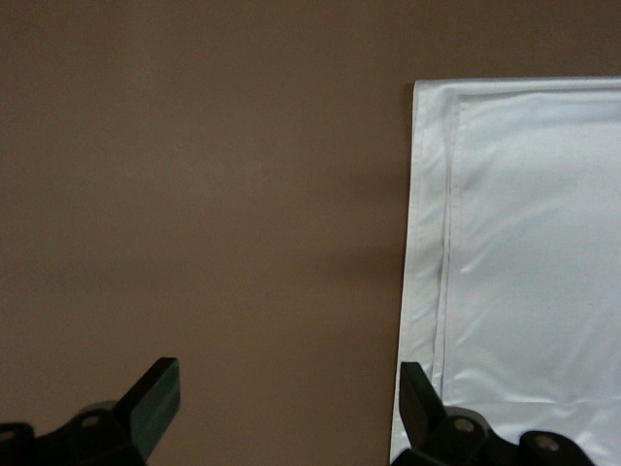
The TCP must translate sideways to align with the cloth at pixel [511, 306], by 24 centimetres right.
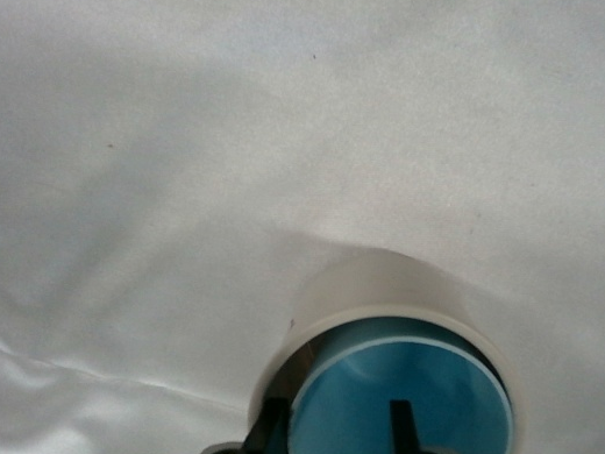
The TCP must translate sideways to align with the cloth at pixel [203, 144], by 6 centimetres left.
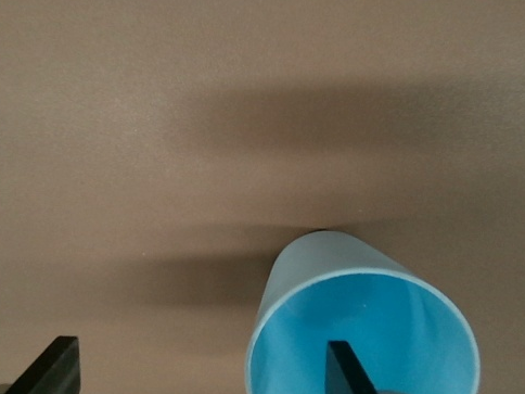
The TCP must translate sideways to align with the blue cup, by 6 centimetres right.
